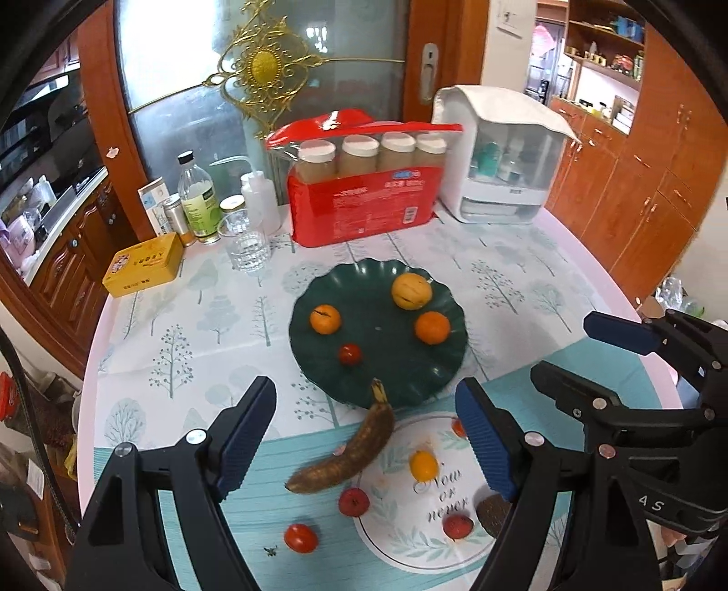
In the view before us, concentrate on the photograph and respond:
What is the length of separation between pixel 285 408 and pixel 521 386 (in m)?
0.321

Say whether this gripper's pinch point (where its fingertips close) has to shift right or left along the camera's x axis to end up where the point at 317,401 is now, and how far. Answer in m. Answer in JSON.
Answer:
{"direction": "left", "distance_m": 0.055}

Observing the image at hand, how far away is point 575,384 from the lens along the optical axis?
3.88 inches

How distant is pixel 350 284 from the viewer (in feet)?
1.413

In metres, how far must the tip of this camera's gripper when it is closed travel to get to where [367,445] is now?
0.172

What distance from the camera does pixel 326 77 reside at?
42.6cm

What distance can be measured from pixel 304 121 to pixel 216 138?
0.275 metres

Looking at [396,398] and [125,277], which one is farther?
[125,277]

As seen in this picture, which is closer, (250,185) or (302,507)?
(302,507)

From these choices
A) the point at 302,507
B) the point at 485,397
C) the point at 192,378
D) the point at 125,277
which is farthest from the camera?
the point at 125,277

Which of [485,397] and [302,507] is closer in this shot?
[485,397]

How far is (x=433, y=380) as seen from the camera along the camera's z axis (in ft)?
1.086

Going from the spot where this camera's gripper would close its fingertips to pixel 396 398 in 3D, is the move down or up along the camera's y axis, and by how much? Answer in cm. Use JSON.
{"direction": "down", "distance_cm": 7.1}

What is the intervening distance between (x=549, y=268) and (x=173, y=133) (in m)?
0.853

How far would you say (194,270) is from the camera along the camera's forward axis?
46.8 cm

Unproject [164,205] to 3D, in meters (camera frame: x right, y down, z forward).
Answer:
(-0.398, -0.206, 0.432)

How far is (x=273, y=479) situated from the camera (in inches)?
10.43

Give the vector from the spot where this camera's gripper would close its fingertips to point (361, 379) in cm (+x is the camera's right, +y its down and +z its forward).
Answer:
(-0.1, 5.5, 21.1)

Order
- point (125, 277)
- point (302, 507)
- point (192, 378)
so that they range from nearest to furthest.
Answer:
1. point (302, 507)
2. point (192, 378)
3. point (125, 277)

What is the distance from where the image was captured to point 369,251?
19.72 inches

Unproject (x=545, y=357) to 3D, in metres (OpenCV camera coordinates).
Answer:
(0.286, 0.078, 0.367)

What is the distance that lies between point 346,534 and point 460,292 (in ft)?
1.277

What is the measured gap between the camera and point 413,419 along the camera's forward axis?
1.039 feet

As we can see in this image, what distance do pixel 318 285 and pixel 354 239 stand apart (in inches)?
5.86

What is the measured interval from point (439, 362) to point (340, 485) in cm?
19.8

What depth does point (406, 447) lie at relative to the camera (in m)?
0.295

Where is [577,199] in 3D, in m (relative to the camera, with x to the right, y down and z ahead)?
(1.558, -0.787, 1.474)
